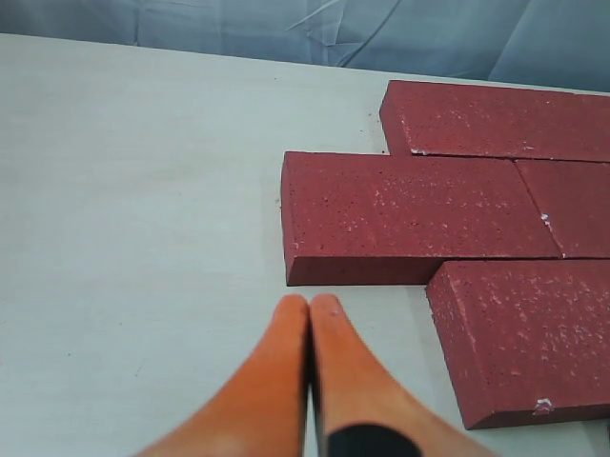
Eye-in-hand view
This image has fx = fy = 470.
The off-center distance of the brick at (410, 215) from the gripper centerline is 9 cm right.
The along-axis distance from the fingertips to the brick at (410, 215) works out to 29 cm.
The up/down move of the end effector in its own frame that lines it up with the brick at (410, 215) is 8 cm down.
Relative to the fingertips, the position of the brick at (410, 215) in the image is higher.
